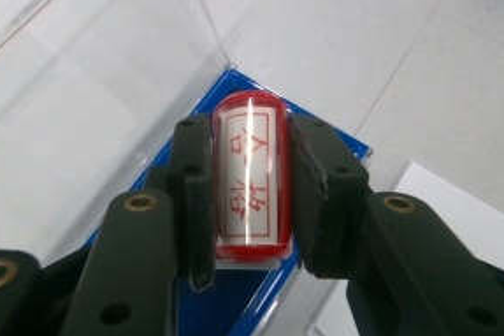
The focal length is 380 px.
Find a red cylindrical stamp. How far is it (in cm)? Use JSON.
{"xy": [250, 116], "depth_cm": 10.5}
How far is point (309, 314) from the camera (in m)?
0.174
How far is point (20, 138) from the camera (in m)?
0.208
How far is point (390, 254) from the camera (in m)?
0.068
